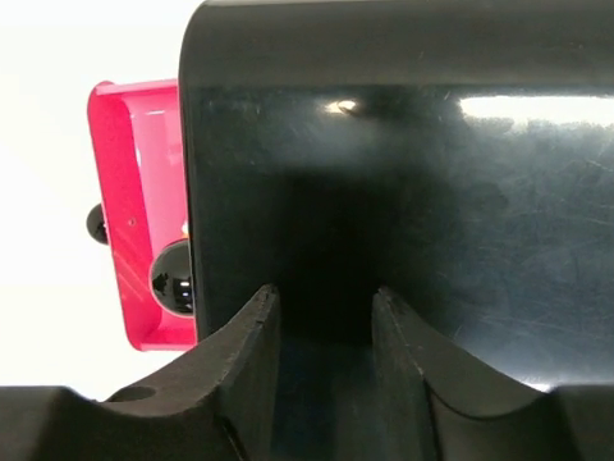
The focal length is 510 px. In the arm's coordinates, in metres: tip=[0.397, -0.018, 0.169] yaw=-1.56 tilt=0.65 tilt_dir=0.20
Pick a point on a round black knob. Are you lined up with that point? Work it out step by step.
Round black knob: at (170, 275)
Spot straight below the gripper: (327, 294)
Gap right in the image: about -0.062 m
Gap up in the image: about -0.005 m (as if seen from straight overhead; perspective puts the point's pixel above the landing spot)
Image right, in the arm's axes = (cos(yaw), sin(yaw)) = (cos(-1.56), sin(-1.56)) = (0.011, -1.000)
Image up, in the arm's axes = (-sin(yaw), cos(yaw)) = (1.000, 0.011)
Move = gap right * image right + gap up * image up = -0.062 * (0.011, -1.000) + (-0.005) * (1.000, 0.011) = (-0.006, 0.062) m
New position = tip + move = (0.397, -0.018) + (-0.006, 0.062) = (0.391, 0.044) m
Distance to move = sqrt((-0.006)^2 + 0.062^2) = 0.062 m
Lined up (within 0.02 m)? 0.062 >= 0.02, so no
